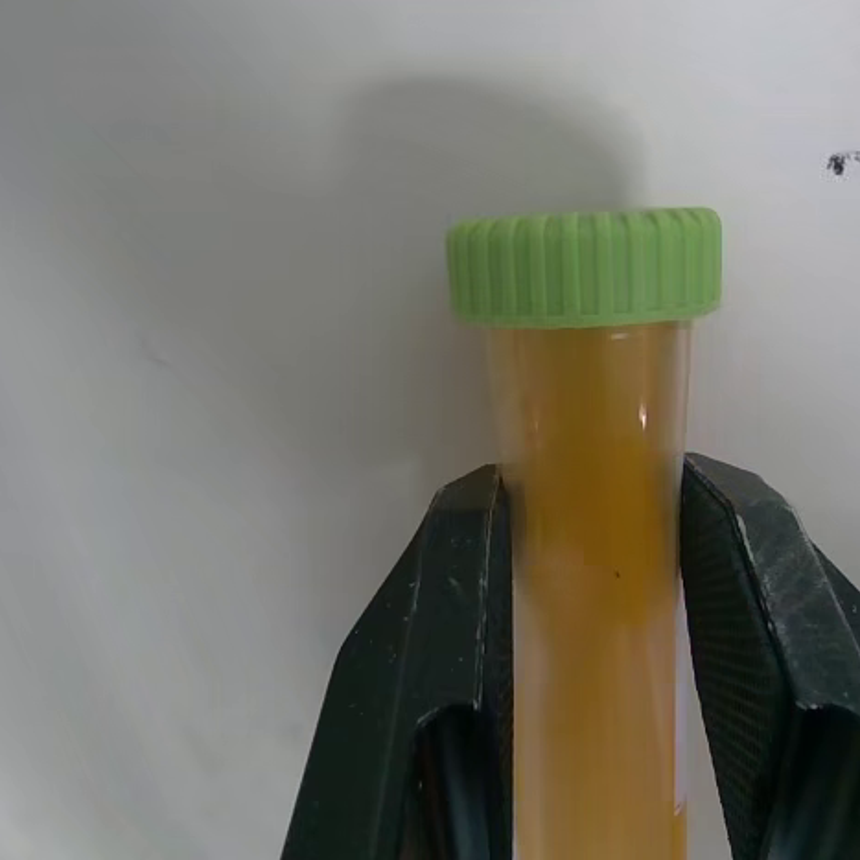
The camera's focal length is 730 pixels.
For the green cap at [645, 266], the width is 0.5 in.
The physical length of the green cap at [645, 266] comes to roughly 1.2 in.
